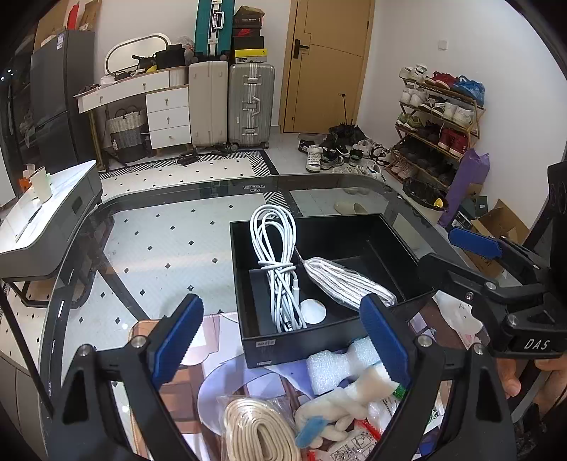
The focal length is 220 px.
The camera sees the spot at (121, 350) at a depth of 5.7cm.
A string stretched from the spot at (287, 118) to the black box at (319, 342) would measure 228.3cm.
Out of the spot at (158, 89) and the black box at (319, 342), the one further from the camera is the spot at (158, 89).
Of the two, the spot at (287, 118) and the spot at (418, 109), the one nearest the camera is the spot at (418, 109).
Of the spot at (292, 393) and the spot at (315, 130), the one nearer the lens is the spot at (292, 393).
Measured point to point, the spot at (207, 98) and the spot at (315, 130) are 128.4cm apart.
